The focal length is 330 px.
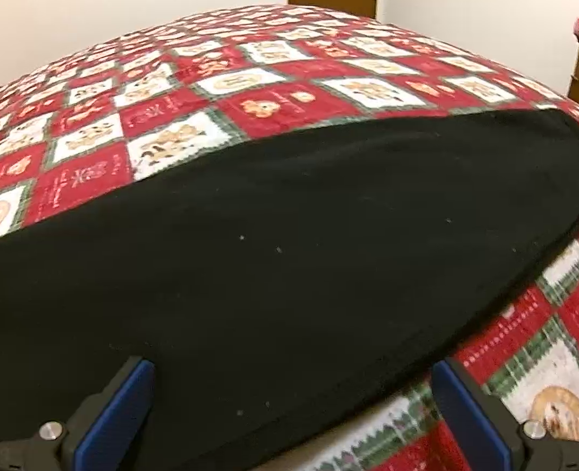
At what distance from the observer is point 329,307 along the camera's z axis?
126 millimetres

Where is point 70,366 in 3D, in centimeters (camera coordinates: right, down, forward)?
(-8.8, 5.0, 10.3)

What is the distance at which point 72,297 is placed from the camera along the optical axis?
124 mm

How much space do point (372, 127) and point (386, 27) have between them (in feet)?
2.27

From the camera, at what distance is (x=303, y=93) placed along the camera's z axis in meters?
0.29

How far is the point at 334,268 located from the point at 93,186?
175 millimetres

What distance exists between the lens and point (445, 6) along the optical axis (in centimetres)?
179.4

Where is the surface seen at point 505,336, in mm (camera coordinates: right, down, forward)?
(105, 46, 130)

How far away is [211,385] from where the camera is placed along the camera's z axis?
0.342ft

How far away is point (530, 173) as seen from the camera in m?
0.21

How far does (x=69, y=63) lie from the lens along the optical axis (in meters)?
0.68

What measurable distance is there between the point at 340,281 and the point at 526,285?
113mm

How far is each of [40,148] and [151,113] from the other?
13.1 cm

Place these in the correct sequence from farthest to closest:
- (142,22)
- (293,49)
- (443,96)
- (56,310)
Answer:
(142,22) → (293,49) → (443,96) → (56,310)

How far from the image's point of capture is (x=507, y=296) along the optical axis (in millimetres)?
144

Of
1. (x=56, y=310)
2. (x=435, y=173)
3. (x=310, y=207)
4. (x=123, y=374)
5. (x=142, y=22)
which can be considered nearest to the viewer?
(x=123, y=374)

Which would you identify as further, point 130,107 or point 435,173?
point 130,107

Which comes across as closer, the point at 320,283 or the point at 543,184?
the point at 320,283

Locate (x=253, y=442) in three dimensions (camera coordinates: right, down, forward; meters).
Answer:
(-0.012, 0.066, 0.092)

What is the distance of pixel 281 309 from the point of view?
0.12m

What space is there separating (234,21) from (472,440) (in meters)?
1.07

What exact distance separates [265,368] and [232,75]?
0.35 m
